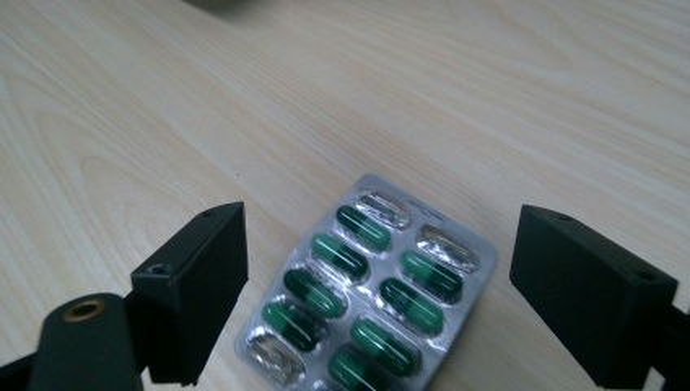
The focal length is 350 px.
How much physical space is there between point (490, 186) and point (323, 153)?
0.218ft

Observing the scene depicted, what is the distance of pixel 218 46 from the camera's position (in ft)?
0.587

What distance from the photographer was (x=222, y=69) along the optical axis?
172 millimetres

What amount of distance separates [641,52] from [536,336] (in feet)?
0.422

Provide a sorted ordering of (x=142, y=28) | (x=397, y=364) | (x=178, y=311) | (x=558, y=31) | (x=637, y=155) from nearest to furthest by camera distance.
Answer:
(x=178, y=311) → (x=397, y=364) → (x=637, y=155) → (x=558, y=31) → (x=142, y=28)

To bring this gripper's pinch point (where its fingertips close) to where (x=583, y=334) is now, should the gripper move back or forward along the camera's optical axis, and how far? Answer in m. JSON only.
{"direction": "back", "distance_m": 0.042}

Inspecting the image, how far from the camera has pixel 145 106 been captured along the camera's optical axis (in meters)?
0.169

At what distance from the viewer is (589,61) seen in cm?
14.9

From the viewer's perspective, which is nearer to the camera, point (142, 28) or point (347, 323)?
point (347, 323)

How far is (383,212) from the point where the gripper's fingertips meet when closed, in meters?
0.014

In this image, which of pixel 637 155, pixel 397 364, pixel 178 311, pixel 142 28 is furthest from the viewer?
pixel 142 28

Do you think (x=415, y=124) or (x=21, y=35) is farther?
(x=21, y=35)

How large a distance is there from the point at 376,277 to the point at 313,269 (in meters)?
0.021

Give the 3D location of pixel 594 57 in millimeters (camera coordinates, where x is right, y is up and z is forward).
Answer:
(107, 59, 150)

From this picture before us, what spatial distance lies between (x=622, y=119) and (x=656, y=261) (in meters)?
0.056

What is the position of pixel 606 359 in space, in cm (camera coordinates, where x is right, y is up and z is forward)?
(4.8, -3.0, 6.4)

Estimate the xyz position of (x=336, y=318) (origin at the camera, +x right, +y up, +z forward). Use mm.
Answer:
(-2, -38, 109)

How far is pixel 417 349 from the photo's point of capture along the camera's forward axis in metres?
0.102

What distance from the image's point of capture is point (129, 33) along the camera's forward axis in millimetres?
192

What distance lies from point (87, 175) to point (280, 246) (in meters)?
0.098

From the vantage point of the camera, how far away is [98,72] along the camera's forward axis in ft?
0.598

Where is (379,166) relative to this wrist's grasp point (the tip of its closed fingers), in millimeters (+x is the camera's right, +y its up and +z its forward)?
(5, 20, 28)

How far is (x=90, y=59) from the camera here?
187 millimetres

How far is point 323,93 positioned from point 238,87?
0.136 ft

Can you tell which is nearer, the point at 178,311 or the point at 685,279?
the point at 178,311

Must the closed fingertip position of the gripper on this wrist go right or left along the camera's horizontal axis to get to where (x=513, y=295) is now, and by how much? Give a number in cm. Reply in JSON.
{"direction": "right", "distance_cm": 4.7}

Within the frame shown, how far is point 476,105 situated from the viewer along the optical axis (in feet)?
0.481
